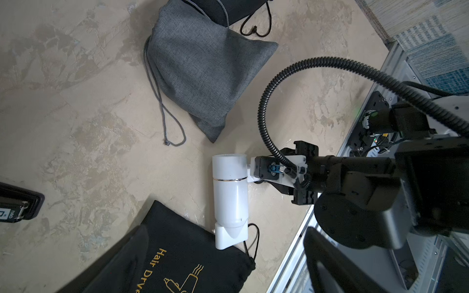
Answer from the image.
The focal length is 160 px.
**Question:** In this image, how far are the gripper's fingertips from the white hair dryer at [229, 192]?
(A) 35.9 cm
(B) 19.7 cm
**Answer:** B

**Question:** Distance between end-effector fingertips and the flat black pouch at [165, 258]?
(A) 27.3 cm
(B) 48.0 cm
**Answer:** A

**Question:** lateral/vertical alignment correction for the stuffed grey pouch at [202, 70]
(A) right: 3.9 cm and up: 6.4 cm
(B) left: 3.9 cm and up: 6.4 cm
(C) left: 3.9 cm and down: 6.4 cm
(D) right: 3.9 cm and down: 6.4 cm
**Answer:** B

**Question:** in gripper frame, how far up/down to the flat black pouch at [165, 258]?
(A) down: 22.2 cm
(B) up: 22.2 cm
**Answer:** A

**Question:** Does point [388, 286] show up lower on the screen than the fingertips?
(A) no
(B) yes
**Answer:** B

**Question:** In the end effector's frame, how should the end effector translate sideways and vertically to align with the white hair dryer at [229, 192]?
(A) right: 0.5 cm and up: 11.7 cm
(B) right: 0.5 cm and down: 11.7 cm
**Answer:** B

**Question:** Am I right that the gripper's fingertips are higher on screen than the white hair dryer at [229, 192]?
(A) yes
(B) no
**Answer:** B

